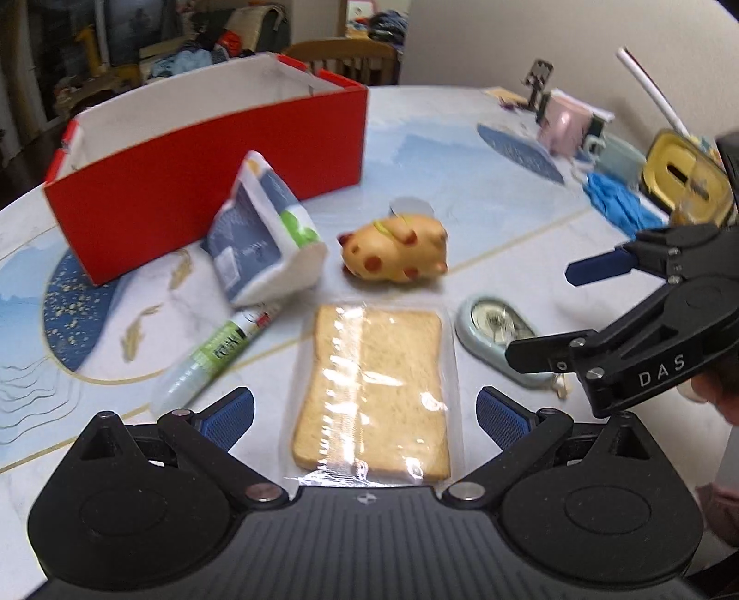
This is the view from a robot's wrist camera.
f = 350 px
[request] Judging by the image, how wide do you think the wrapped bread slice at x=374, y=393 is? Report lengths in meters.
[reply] 0.073 m
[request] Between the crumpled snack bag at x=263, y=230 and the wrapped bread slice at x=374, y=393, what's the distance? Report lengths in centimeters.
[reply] 12.6 cm
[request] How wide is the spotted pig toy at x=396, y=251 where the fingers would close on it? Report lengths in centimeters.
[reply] 4.7 cm
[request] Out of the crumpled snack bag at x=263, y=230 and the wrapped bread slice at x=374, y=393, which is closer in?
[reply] the wrapped bread slice
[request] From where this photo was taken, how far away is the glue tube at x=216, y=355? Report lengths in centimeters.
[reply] 19.5 cm
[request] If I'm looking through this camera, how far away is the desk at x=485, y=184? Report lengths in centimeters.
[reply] 37.6 cm
